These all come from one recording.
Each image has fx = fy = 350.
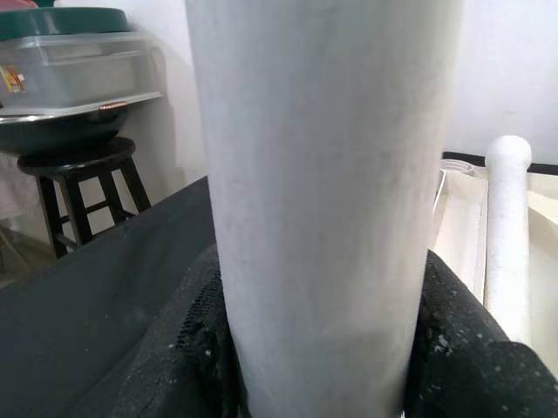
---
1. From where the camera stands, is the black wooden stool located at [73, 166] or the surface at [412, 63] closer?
surface at [412, 63]
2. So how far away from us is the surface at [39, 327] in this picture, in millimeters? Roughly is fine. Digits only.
263
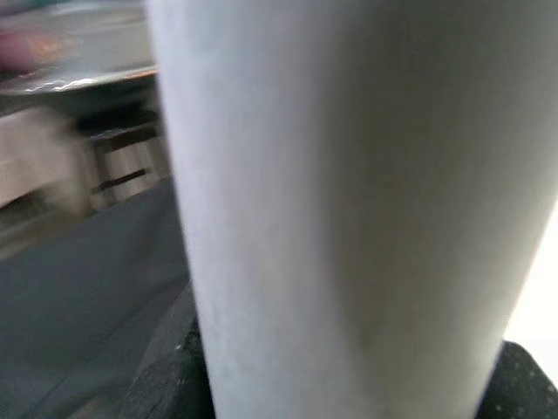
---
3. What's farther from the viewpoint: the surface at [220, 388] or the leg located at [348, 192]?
surface at [220, 388]
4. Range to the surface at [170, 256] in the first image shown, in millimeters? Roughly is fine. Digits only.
330
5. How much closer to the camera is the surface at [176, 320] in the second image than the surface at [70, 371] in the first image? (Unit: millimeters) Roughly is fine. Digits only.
164
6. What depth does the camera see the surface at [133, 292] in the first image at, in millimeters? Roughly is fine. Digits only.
290
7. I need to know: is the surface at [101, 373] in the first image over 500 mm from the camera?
no
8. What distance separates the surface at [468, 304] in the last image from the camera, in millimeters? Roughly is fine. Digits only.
53
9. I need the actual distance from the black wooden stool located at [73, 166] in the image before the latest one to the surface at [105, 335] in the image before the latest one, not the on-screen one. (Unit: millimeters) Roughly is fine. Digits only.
693
